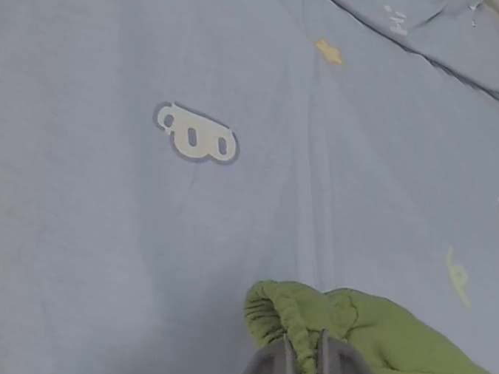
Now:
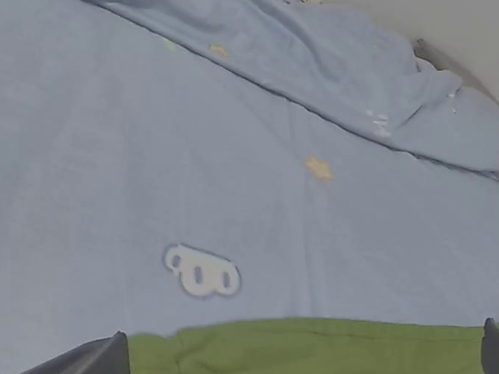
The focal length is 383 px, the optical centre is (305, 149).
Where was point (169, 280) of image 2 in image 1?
[160, 138]
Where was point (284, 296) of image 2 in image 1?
[282, 171]
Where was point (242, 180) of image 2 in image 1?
[248, 49]
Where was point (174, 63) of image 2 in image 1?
out of view
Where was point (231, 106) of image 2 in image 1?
out of view
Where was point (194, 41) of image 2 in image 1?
out of view
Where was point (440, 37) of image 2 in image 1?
out of view
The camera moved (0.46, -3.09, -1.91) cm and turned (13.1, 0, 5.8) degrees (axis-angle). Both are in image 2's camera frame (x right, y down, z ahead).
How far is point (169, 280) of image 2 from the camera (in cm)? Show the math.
Match in image 1: (160, 138)
Lens distortion: too large to triangulate
Estimated depth ~ 21.6 cm
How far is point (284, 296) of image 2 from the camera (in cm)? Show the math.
Match in image 1: (282, 171)
Lens distortion: too large to triangulate
Estimated depth ~ 25.6 cm
